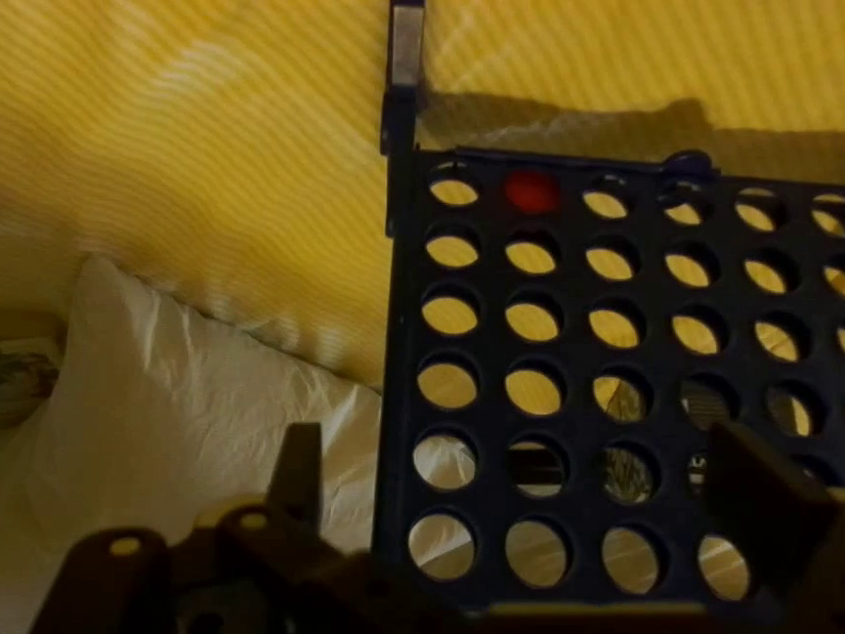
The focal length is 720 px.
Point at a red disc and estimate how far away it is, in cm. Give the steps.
Pixel: (531, 191)
Edges: (504, 192), (559, 192)
Apparent span = 559 - 504 = 55 px
True span: about 2.5 cm
Depth = focal length * true span / apparent span = 720 * 2.5 / 55 = 32.7 cm
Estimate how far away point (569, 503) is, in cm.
25.9
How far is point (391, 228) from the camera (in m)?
0.31
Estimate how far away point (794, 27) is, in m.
0.29
